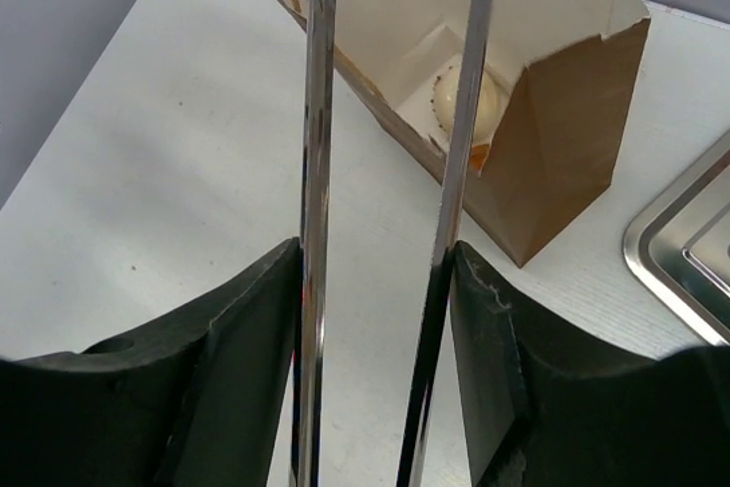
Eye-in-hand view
### To move the bag at [527, 171] to the centre of the picture, should it be slid right or left?
Left

### Sliding the bag at [527, 171] straight sideways out of the frame, which way is the shorter trip, right or left?
Right

